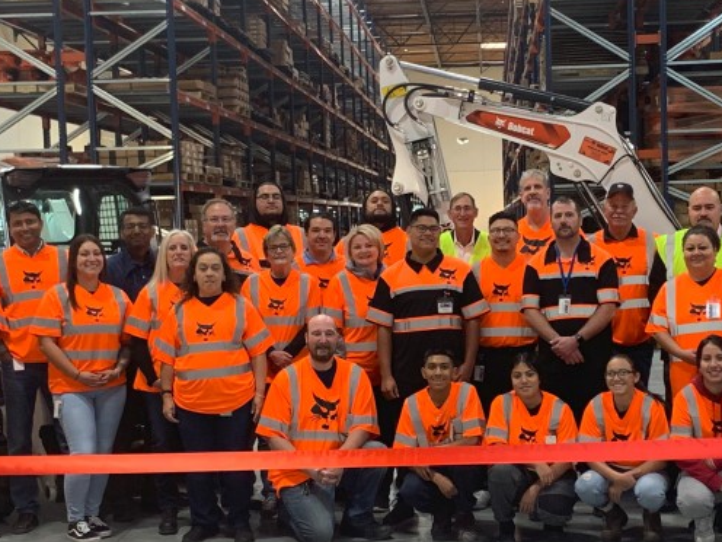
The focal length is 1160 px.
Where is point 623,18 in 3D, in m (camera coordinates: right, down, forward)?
(3.36, -3.23, 14.68)

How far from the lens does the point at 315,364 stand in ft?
21.1

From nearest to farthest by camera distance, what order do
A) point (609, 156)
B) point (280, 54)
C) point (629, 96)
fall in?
point (609, 156) → point (629, 96) → point (280, 54)

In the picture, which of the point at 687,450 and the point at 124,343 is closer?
the point at 687,450

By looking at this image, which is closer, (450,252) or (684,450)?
(684,450)

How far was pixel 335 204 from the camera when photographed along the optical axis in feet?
91.0

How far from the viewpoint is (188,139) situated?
15.7m

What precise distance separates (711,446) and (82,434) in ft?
11.8

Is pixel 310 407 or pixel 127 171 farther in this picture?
pixel 127 171

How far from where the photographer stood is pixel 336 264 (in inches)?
303

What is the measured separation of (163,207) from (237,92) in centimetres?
297

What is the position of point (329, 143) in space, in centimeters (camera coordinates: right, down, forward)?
(-72, -303, 2794)

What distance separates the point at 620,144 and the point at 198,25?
8192mm

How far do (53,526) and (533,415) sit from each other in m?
2.99

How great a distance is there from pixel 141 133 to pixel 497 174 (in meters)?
30.0

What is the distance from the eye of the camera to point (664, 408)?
6211mm

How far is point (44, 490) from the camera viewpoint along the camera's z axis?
7.93m

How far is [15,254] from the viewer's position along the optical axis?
7214 millimetres

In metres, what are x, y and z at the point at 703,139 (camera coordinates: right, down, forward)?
(4.02, -1.55, 13.35)

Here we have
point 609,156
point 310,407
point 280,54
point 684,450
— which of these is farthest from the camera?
point 280,54

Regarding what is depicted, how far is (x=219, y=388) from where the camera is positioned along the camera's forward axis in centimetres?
659

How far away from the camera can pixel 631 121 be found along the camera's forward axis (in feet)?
42.2

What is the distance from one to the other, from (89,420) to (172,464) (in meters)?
1.66
